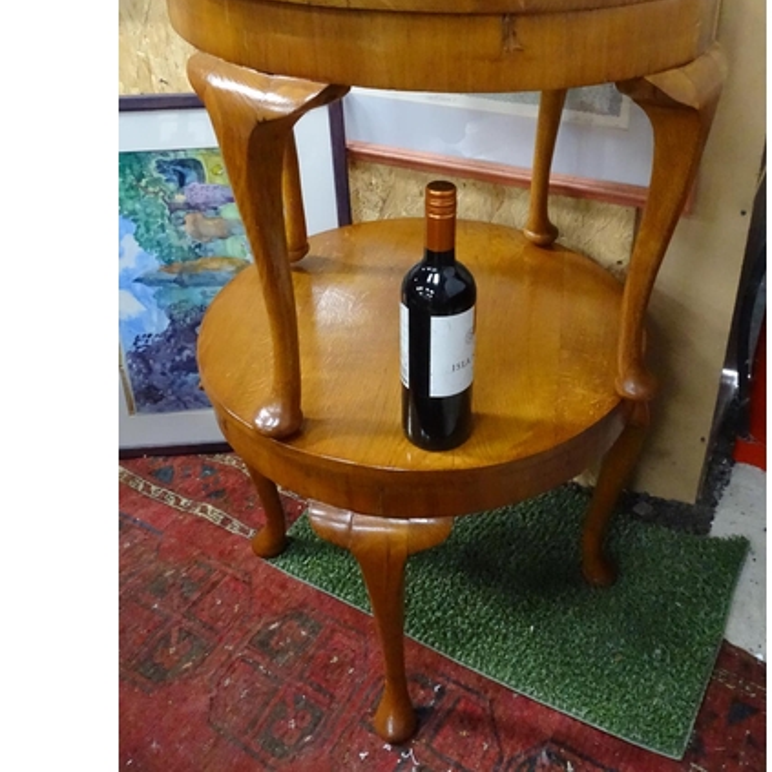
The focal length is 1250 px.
[request] Would the cabriole leg at (384, 594) be more than 2 metres from the camera in this shot? Reply YES or NO.
[reply] NO
[request] Is the framed picture at (187, 256) farther from the camera than the dark glass wine bottle at (437, 333), or is it the other way around?
[reply] framed picture
[request] What distance is the green mat from the camera at in m? Number only.
[reply] 1.62
